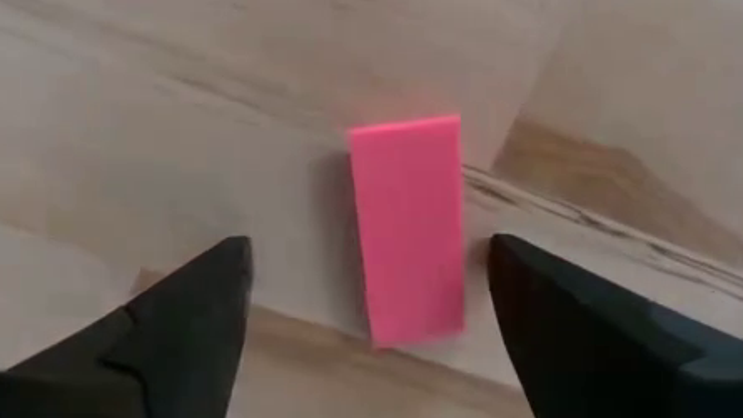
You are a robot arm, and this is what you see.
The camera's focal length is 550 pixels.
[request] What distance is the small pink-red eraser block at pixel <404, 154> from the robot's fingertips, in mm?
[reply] 25 mm
